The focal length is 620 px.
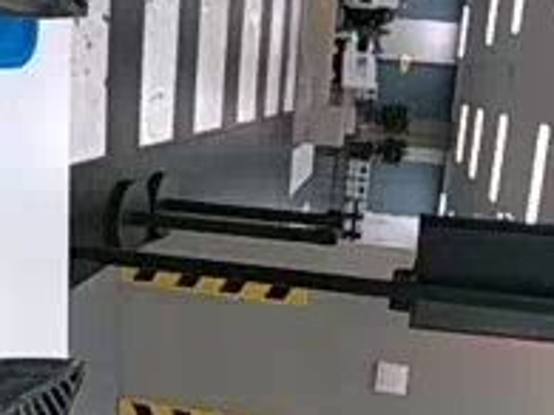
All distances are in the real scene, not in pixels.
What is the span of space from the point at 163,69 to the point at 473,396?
1.82 m

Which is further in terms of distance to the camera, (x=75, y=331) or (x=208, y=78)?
(x=208, y=78)

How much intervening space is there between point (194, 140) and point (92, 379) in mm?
1316

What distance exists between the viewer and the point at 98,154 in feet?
7.15

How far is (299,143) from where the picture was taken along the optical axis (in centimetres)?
629.6

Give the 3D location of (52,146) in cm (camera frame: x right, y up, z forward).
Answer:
(-19.4, 5.4, 54.1)

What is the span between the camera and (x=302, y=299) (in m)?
2.36

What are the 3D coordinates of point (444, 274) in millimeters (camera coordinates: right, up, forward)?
(444, -176, 1613)

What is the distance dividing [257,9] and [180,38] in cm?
142.5

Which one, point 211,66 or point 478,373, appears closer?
point 478,373

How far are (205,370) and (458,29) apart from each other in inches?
343.61

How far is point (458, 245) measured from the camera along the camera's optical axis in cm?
163.3

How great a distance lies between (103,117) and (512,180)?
571.9cm

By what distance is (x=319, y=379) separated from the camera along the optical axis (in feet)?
7.87

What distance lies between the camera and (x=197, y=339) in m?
2.45

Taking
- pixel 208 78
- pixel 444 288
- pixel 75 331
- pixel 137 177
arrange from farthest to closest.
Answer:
pixel 208 78, pixel 137 177, pixel 75 331, pixel 444 288

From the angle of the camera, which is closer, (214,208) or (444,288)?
(444,288)

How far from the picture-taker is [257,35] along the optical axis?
4.17 metres

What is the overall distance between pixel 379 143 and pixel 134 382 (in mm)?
8136

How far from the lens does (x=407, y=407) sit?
7.715 ft

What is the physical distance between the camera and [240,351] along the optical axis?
243.2cm

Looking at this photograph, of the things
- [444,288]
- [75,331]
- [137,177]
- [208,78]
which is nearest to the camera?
[444,288]

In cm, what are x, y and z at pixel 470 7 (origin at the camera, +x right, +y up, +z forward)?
(310.0, 322.2, 960.2)
